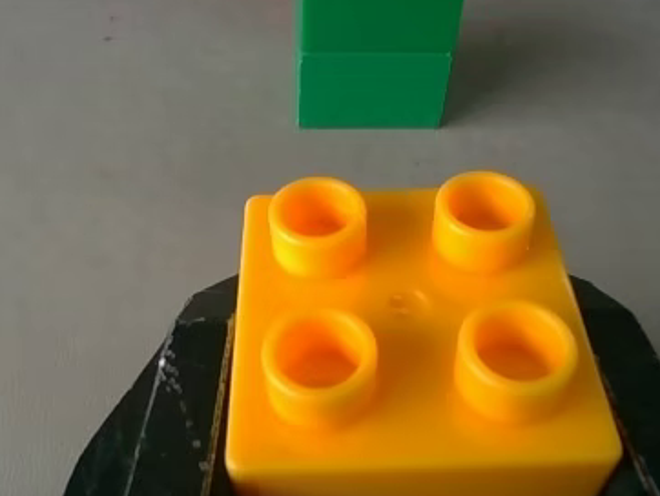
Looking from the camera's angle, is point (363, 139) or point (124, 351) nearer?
point (124, 351)

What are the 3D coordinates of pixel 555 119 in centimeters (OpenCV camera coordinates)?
(4.9, -2.8, 15.8)

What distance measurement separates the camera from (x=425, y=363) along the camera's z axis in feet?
0.214

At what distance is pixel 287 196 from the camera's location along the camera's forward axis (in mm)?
73

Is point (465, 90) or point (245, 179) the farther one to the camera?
point (465, 90)

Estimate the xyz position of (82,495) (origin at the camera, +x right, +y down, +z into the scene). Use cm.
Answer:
(-2.1, 2.2, 6.2)

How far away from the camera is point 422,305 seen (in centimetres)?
6.9

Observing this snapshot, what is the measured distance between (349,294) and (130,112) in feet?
0.331

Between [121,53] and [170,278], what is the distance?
75 millimetres

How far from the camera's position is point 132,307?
0.116 meters

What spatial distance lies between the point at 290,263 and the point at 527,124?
10.1 centimetres

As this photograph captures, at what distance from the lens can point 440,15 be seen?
14.0 centimetres

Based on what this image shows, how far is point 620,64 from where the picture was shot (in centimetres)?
17.4

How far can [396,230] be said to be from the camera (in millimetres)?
76

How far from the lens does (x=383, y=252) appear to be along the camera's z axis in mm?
74

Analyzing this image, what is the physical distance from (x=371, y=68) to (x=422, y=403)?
0.098 meters

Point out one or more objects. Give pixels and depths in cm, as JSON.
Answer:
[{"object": "yellow cube", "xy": [412, 385], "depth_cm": 6.4}]

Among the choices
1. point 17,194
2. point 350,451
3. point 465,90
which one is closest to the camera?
point 350,451
